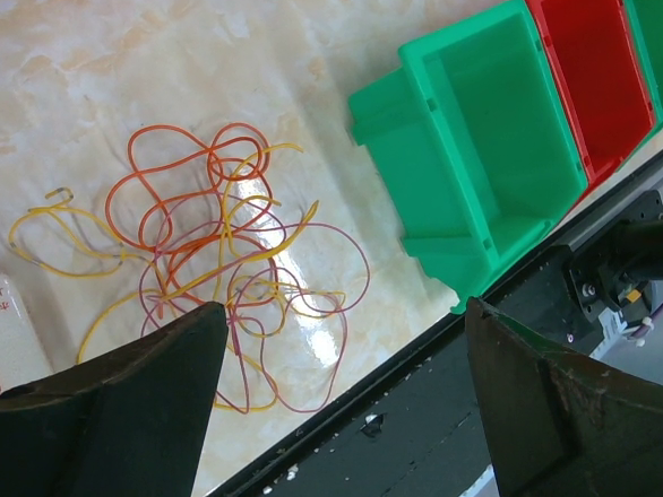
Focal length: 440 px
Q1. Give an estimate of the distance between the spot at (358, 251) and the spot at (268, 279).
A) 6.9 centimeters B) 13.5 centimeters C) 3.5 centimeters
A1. A)

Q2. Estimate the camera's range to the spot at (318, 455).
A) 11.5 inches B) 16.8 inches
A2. A)

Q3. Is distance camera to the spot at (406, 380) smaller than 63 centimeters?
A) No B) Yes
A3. B)

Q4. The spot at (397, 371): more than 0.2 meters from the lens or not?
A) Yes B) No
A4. A)

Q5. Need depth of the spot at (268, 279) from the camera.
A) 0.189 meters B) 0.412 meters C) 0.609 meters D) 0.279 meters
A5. D)

